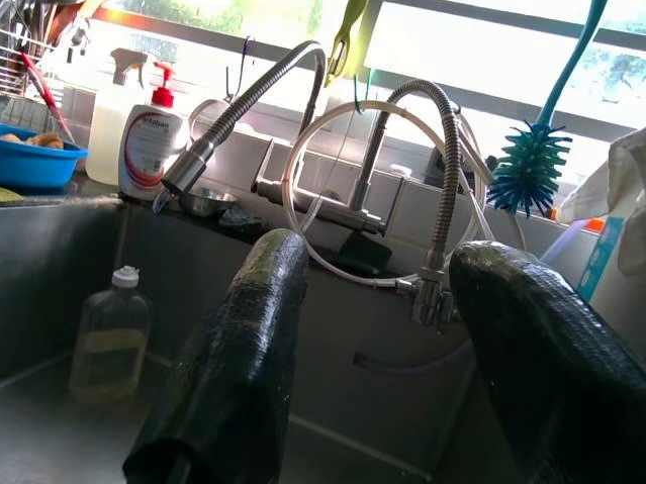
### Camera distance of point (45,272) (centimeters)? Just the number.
48.5

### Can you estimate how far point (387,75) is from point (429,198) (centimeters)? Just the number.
17.8

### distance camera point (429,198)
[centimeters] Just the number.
53.8

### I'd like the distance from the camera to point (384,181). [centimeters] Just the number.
53.5

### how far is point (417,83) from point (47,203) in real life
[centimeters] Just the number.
45.3

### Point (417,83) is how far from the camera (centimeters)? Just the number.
45.9

